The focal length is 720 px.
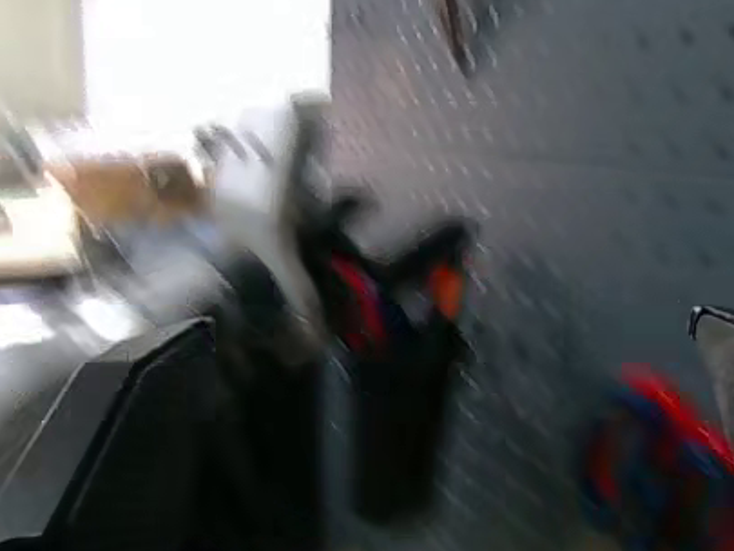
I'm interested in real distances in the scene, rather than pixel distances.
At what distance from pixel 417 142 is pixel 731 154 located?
10.60 inches

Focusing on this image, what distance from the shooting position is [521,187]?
1.418 ft

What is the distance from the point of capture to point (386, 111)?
1.879 feet

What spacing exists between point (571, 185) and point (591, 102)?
0.047 metres

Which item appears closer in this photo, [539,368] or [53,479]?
[53,479]

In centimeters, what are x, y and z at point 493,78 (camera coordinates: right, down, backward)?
(8.0, -12.3, -44.3)

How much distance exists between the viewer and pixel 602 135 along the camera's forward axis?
1.201 feet

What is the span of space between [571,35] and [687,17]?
0.243ft

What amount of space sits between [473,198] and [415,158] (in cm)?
8.1

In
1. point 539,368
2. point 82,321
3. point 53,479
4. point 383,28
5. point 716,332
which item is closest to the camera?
point 53,479

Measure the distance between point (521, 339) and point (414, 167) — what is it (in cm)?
17.0

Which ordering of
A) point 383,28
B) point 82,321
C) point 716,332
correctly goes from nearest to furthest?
point 716,332
point 82,321
point 383,28

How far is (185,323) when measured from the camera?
10.0cm

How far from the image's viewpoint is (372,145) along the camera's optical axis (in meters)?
0.603

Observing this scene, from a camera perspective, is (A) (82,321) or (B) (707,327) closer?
(B) (707,327)

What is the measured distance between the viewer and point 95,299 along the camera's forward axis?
321 millimetres

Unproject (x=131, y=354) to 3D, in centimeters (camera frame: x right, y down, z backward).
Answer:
(-2.9, 1.0, -8.7)

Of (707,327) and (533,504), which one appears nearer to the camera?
(707,327)

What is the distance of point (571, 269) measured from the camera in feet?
1.308

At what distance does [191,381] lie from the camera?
0.097 m

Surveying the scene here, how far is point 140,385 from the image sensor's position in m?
0.080

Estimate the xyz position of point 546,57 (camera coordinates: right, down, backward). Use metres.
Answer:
(0.101, -0.123, -0.397)

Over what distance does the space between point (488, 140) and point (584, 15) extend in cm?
10.8
